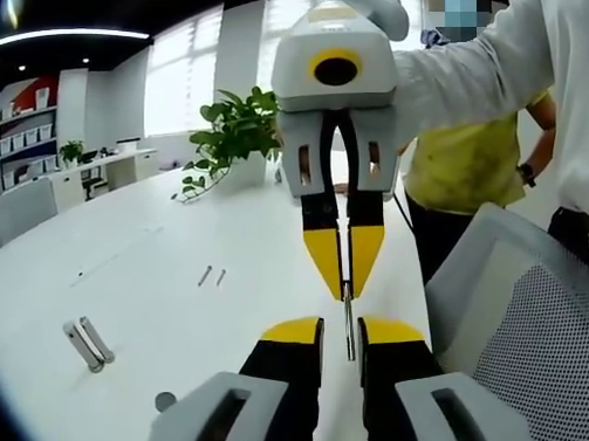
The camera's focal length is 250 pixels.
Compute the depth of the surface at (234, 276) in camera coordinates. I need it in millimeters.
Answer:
378 mm.
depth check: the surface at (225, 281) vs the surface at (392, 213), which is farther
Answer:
The surface at (392, 213).
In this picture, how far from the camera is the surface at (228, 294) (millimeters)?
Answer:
338 mm.
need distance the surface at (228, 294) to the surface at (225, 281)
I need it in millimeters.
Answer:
33 mm.
